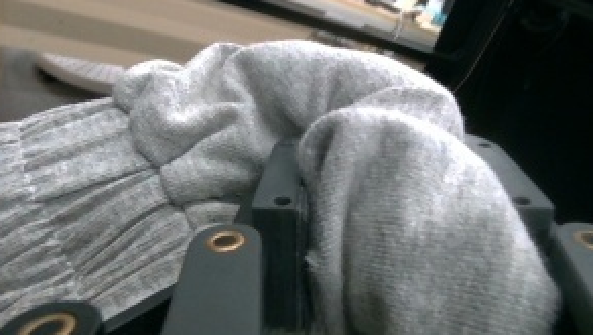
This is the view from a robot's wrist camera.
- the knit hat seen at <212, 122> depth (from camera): 0.114 m
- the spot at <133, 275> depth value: 0.102 m
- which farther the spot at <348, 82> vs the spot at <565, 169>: the spot at <565, 169>
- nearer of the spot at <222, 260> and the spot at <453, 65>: the spot at <222, 260>
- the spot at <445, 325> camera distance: 0.068 m
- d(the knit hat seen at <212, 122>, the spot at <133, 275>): 0.040 m
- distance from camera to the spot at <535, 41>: 1.438 m
